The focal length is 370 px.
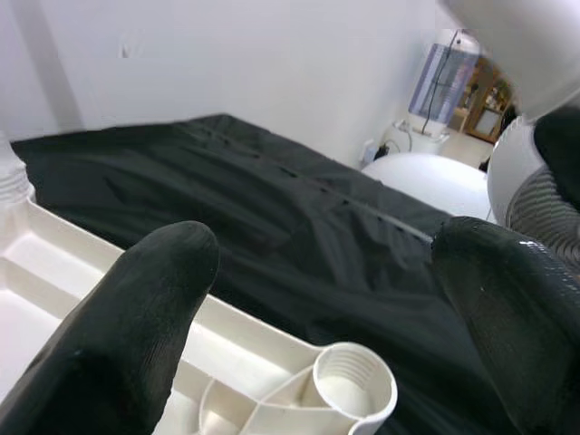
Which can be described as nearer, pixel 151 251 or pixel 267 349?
pixel 151 251

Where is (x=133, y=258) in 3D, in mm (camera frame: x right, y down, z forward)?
(-33, 9, 73)

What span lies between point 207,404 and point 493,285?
18.5cm

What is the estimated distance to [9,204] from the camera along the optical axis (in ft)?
0.87

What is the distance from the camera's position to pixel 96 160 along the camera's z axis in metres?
0.40

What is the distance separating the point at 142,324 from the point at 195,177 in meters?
0.39

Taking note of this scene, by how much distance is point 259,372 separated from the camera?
243mm

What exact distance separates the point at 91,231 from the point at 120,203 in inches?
2.05

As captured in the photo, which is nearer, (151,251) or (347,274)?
(151,251)

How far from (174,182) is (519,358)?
0.39 meters

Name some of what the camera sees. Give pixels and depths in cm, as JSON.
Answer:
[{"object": "socket", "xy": [349, 391], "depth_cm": 24.2}]

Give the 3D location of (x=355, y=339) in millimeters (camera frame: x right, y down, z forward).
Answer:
(45, 99, 285)

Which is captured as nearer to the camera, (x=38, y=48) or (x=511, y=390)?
(x=511, y=390)

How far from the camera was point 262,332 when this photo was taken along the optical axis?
0.25 meters

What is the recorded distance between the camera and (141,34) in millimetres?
451

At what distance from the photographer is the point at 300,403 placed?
223 mm

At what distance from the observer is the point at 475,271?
79mm

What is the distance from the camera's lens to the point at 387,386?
238mm
